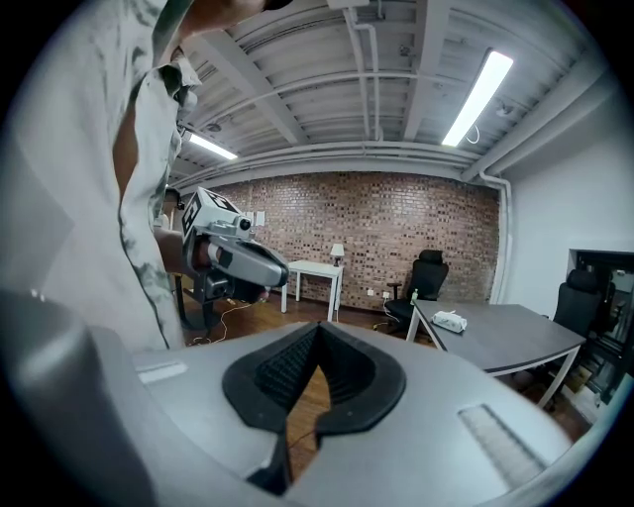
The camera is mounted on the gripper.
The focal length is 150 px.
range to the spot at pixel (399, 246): 2.10 m
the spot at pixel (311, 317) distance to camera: 2.06 m
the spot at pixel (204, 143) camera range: 1.54 m
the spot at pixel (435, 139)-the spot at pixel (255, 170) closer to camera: The spot at pixel (435, 139)
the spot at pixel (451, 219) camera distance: 1.81 m
